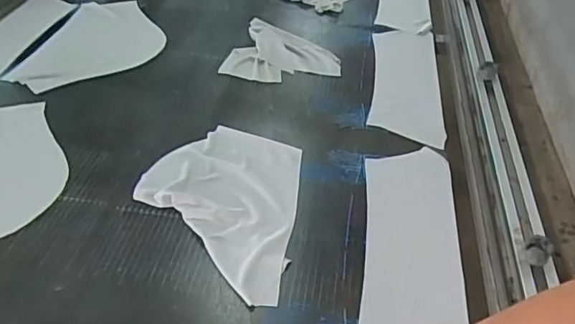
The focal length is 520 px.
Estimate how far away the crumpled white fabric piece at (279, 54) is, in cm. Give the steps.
Edges: (231, 50), (340, 75)
Physical span ≈ 25.9 cm
Span in pixels = √((340 - 231)² + (75 - 50)²) = 112 px
Distance from the camera = focal length × physical span / span in pixels = 520 × 25.9 / 112 = 120.2 cm
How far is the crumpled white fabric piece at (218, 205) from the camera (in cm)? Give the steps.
Edges: (247, 132), (247, 305)
Physical span ≈ 28.0 cm
Span in pixels = 305 - 132 = 173 px
Distance from the camera = focal length × physical span / span in pixels = 520 × 28.0 / 173 = 84.2 cm
